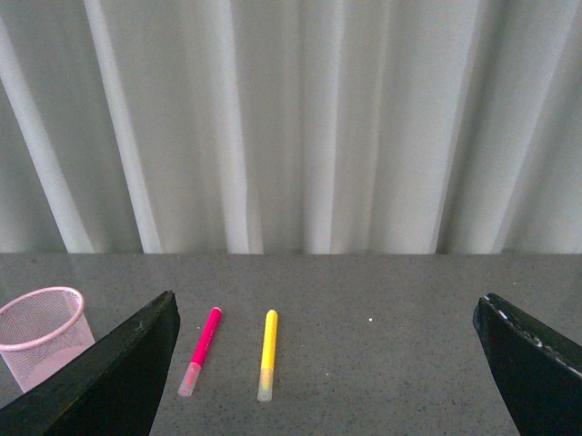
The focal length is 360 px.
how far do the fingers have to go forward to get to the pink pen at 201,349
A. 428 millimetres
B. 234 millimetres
B
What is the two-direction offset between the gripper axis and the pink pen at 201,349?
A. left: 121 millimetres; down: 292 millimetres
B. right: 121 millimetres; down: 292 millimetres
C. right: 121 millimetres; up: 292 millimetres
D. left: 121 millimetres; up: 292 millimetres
A
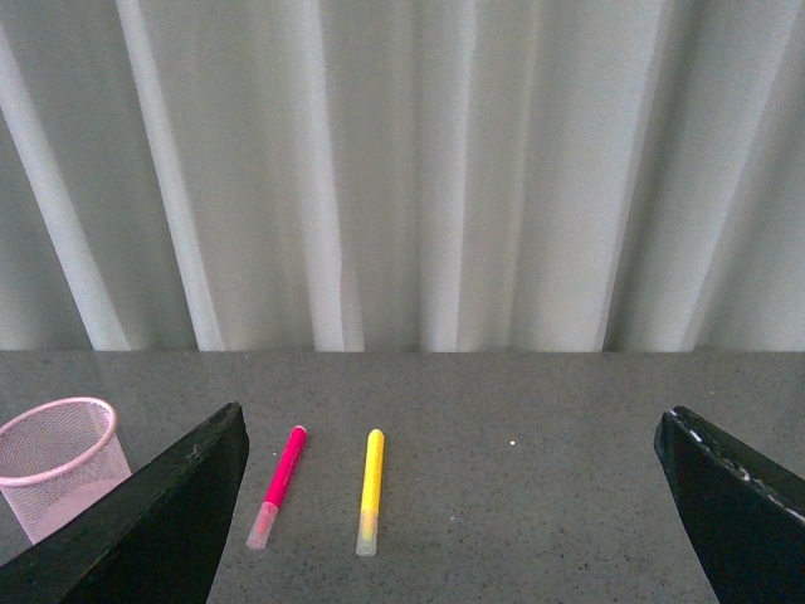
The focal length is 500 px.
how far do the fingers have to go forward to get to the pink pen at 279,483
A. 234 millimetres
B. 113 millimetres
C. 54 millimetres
A
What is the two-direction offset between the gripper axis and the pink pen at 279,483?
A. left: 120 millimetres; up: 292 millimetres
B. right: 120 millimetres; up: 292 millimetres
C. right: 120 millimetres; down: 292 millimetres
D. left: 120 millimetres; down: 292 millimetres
D
